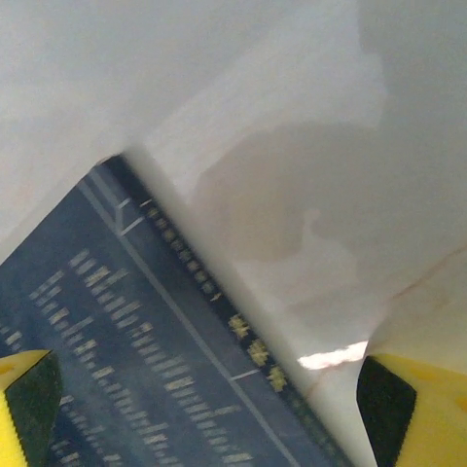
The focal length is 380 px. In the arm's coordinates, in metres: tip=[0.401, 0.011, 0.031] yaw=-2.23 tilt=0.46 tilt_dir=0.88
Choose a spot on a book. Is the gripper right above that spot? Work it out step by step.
Book: at (172, 381)
Going straight down, the gripper lands at: (225, 347)
Gap right in the picture ≈ -0.016 m
Gap up in the picture ≈ -0.020 m
Picture right, in the arm's axes = (cos(yaw), sin(yaw)) = (cos(-2.23), sin(-2.23)) = (-0.612, -0.790)
Picture up, in the arm's axes = (-sin(yaw), cos(yaw)) = (0.790, -0.612)
Move = gap right * picture right + gap up * picture up = -0.016 * (-0.612, -0.790) + (-0.020) * (0.790, -0.612) = (-0.006, 0.025) m
New position = tip + move = (0.401, 0.011) + (-0.006, 0.025) = (0.395, 0.036) m
Distance to move = sqrt((-0.006)^2 + 0.025^2) = 0.026 m
Lined up (within 0.02 m)? 0.026 >= 0.02, so no
